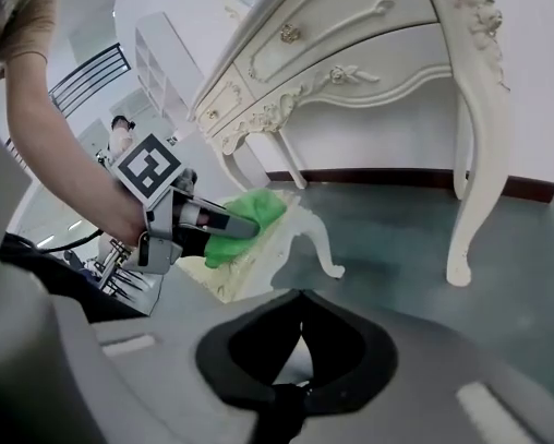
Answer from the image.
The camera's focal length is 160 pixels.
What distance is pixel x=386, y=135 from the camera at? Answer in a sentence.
It's roughly 561 millimetres from the lens.
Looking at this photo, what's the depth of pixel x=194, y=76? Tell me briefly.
Maybe 1001 millimetres.
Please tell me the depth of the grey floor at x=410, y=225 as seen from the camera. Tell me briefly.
533 millimetres or so.
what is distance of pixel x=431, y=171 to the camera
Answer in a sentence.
It's roughly 506 millimetres from the lens.
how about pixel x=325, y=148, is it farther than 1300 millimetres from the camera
no
